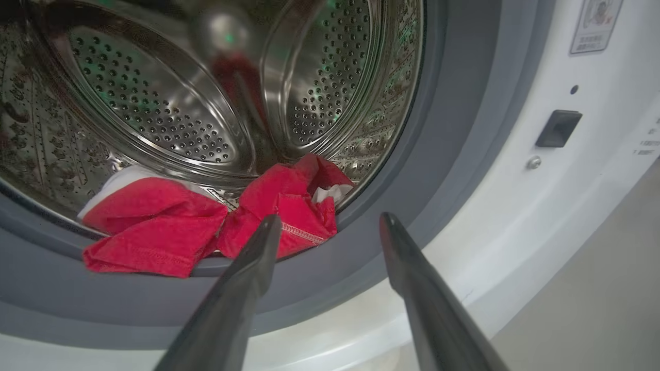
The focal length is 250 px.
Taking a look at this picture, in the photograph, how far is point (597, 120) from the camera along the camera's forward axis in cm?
12.9

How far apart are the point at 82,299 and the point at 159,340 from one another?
60mm

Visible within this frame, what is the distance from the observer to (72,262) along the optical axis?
0.598 feet

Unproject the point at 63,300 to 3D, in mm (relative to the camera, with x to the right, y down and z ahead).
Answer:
(-177, 70, 157)

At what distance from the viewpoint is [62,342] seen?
0.15 meters

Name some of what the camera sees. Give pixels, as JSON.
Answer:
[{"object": "grey gasket", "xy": [454, 129]}, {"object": "steel drum", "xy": [155, 118]}, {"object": "clothes", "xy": [206, 227]}]

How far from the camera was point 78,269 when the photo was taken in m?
0.18

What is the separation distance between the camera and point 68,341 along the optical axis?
0.15m

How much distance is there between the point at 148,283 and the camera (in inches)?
7.63

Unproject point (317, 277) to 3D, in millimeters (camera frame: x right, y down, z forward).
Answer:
(-9, 63, 194)

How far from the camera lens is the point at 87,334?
0.16 metres

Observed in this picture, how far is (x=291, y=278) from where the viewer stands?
197 millimetres

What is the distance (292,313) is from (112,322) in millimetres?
121
